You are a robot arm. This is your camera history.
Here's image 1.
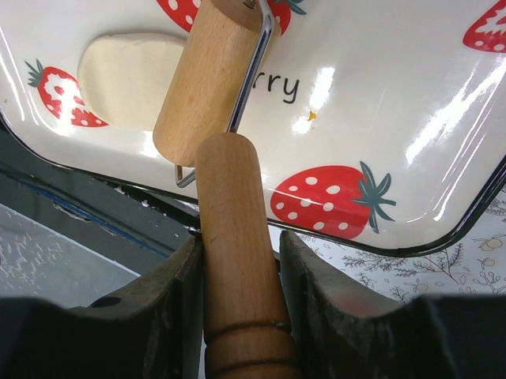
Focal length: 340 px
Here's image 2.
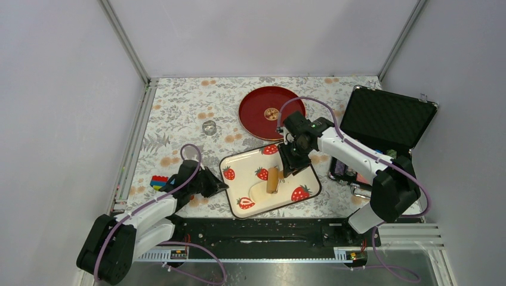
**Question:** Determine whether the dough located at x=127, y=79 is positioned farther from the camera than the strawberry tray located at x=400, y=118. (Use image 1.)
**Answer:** yes

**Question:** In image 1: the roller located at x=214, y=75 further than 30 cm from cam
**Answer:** no

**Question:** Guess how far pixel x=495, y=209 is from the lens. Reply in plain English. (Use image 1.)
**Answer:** Roughly 22.1 cm.

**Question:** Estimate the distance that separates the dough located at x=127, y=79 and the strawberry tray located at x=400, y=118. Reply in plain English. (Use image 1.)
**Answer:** Looks like 17.6 cm.

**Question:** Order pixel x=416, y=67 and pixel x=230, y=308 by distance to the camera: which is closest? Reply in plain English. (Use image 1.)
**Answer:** Pixel x=230, y=308, by the look of it.

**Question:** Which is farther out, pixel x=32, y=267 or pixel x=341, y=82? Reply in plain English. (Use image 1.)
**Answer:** Pixel x=32, y=267 is deeper.

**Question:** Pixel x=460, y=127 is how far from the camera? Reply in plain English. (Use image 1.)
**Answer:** Around 19.3 cm.

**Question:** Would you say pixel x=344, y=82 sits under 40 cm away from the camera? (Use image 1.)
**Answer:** yes

